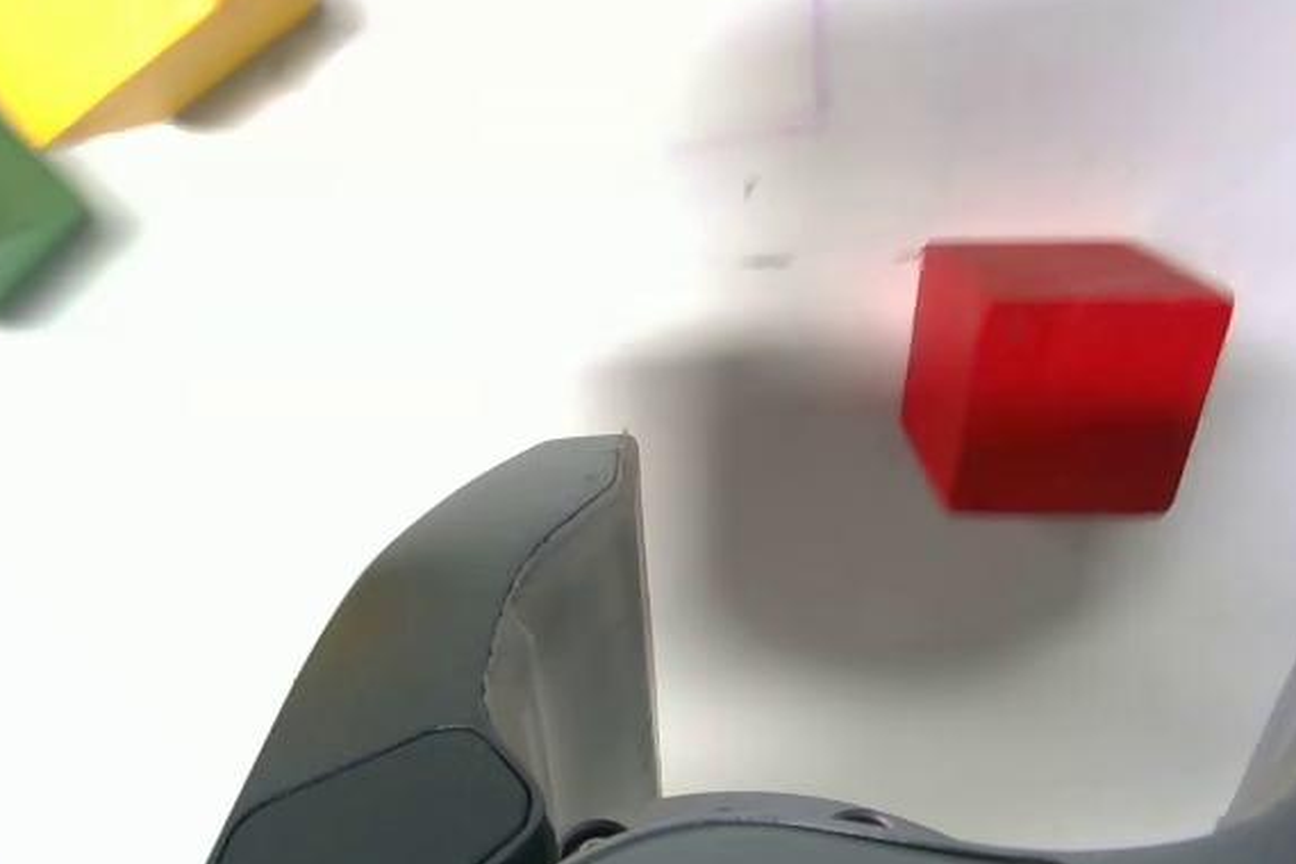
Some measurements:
estimated width of the red cube (centimeters): 5.3
the red cube depth (from camera) (centimeters): 14.5
